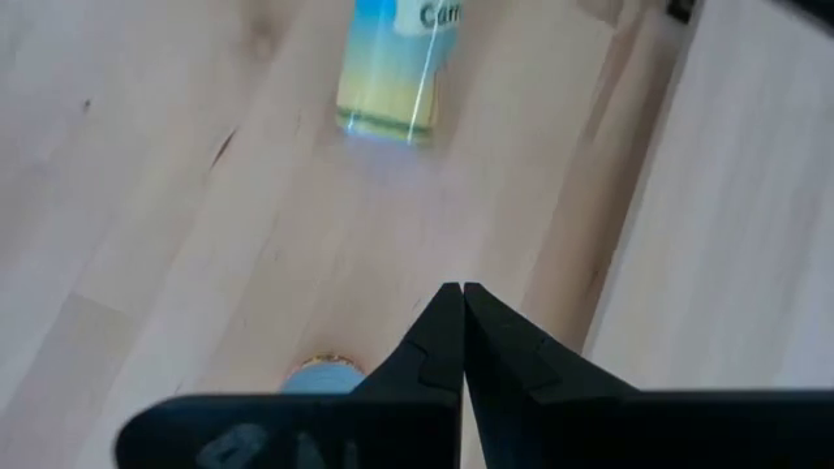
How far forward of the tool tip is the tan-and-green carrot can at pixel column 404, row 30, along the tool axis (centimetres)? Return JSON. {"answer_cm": 18}
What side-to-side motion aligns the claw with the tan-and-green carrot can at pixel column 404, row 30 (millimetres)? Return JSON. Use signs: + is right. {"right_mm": -18}
